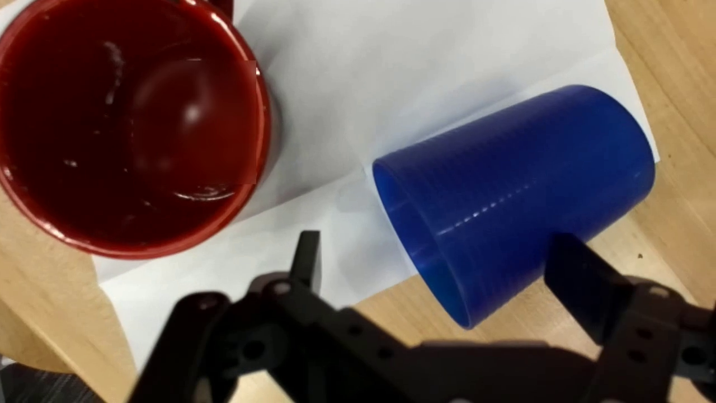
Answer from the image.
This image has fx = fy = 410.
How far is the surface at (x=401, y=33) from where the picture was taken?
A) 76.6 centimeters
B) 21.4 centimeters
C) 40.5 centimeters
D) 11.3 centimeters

B

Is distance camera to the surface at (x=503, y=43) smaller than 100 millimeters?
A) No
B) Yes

A

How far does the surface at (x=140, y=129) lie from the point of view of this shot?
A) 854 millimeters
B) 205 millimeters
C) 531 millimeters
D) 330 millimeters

B

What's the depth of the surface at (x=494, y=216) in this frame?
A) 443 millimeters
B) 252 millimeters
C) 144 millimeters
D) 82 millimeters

C

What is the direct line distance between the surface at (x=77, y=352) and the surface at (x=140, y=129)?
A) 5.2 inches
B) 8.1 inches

A

